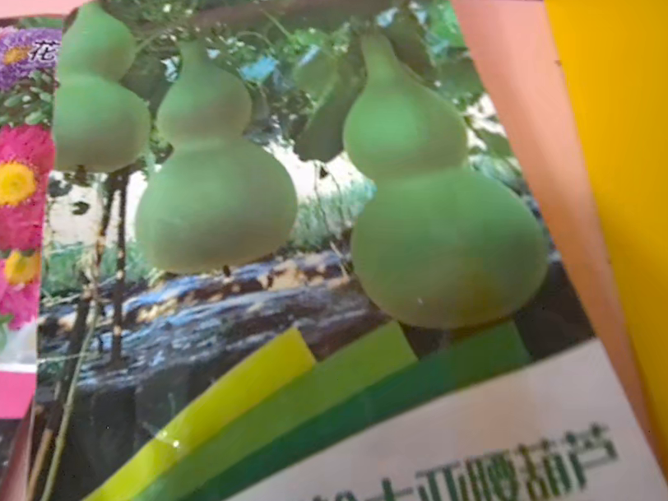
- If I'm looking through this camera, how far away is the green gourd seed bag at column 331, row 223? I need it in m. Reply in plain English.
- The green gourd seed bag at column 331, row 223 is at a depth of 0.130 meters.
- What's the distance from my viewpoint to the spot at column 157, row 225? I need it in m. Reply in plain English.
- The distance from the camera to the spot at column 157, row 225 is 0.132 meters.
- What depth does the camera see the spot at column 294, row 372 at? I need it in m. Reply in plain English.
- Along the camera's viewing axis, the spot at column 294, row 372 is 0.113 meters out.
